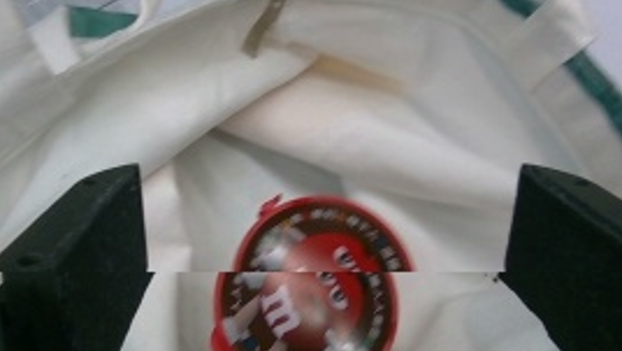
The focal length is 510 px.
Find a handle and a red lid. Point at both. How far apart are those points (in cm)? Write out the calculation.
Handle: pixel (10, 63), depth ≈ 17.3 cm
Red lid: pixel (305, 310), depth ≈ 16.2 cm
Gap across the image ≈ 13.0 cm
Depth gap = 17.3 − 16.2 = 1.1 cm
Distance = √(gap across the image² + depth gap²) = √(13.0² + 1.1²) = 13.0 cm
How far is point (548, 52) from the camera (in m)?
0.200
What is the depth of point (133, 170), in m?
0.093
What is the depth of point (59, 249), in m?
0.068
